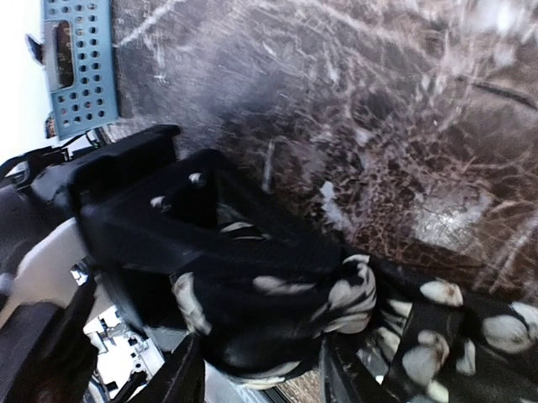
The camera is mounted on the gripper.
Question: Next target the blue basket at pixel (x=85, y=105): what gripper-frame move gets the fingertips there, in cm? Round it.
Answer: Left 21 cm, up 7 cm, forward 24 cm

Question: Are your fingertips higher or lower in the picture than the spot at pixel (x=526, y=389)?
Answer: Higher

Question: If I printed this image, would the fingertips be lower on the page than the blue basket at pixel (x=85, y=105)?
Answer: Yes

